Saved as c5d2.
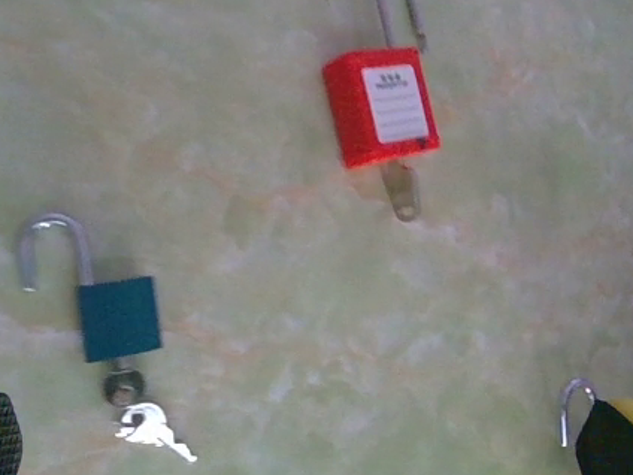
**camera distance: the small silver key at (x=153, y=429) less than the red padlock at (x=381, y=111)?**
Yes.

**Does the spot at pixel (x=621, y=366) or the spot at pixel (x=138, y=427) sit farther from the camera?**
The spot at pixel (x=621, y=366).

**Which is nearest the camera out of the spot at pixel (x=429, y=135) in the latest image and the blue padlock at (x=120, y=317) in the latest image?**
The blue padlock at (x=120, y=317) in the latest image sits closer.

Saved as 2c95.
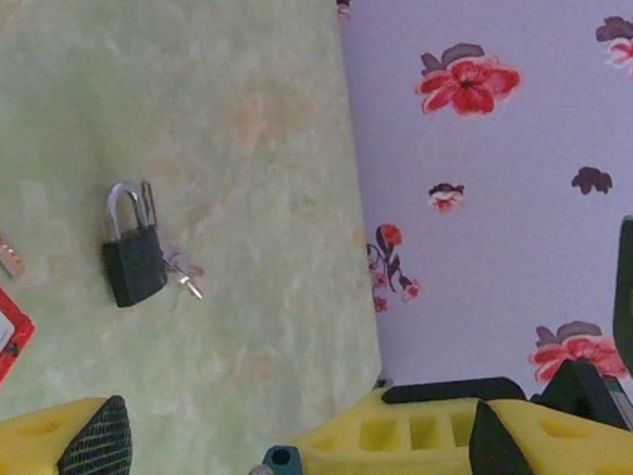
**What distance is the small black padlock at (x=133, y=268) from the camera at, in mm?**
Roughly 245 mm.

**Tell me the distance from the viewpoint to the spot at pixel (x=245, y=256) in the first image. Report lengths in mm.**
About 222 mm from the camera.

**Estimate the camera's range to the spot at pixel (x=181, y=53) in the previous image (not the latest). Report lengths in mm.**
213 mm from the camera.

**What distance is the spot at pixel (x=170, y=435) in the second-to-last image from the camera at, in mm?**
Roughly 203 mm.

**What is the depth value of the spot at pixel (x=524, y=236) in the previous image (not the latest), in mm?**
About 306 mm.

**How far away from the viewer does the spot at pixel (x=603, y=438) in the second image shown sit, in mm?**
77 mm.

